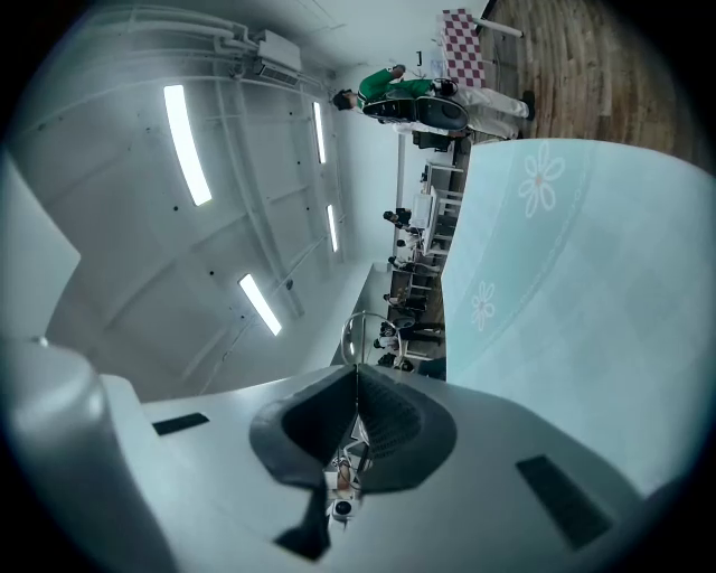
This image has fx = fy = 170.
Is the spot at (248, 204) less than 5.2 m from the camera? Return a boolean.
True
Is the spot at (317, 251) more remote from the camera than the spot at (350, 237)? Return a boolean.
False
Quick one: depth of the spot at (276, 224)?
3.03 m.
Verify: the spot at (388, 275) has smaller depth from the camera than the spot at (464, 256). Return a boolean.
False
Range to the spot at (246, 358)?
2.83 m.
